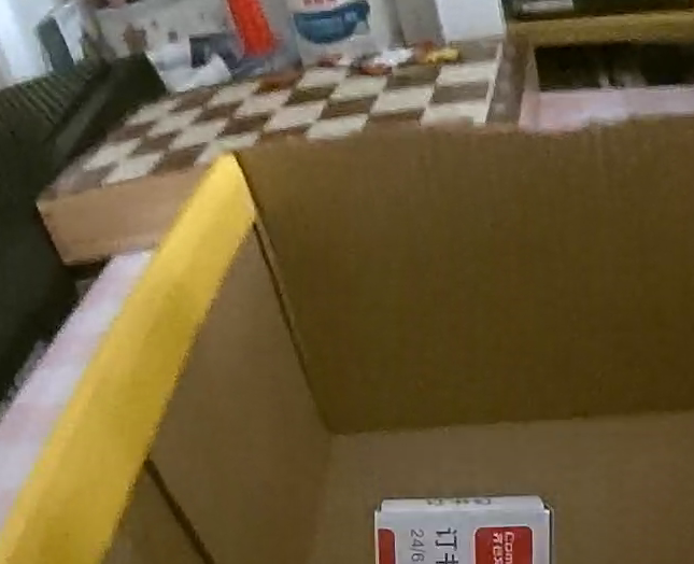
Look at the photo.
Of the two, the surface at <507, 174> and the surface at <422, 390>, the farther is the surface at <422, 390>.
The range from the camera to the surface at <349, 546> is 0.247 m.
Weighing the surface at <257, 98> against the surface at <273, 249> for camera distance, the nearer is the surface at <273, 249>.
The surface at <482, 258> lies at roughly 0.234 m from the camera.
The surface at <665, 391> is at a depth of 0.245 m.
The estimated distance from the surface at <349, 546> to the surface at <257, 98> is 0.318 m.
